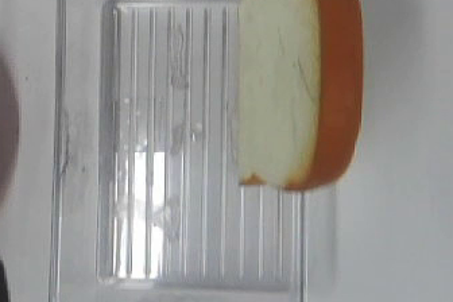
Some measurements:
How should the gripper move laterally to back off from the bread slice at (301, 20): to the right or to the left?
Left
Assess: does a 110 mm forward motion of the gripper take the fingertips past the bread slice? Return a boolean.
False
